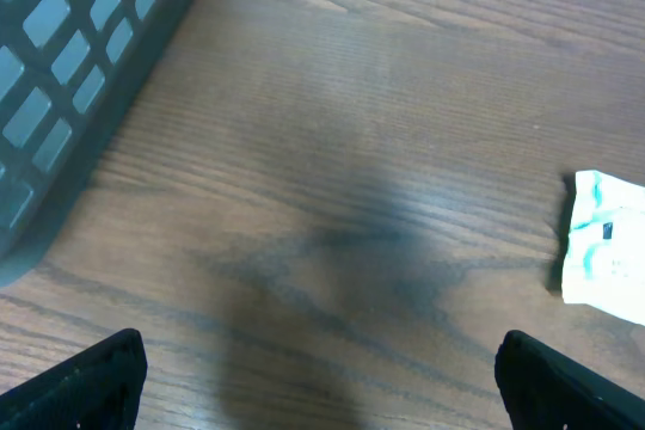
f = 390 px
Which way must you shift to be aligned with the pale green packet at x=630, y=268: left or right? right
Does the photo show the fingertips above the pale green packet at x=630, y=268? no
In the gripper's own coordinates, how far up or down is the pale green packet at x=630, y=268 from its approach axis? down: 46 mm
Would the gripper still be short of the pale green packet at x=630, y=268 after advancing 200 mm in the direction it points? no
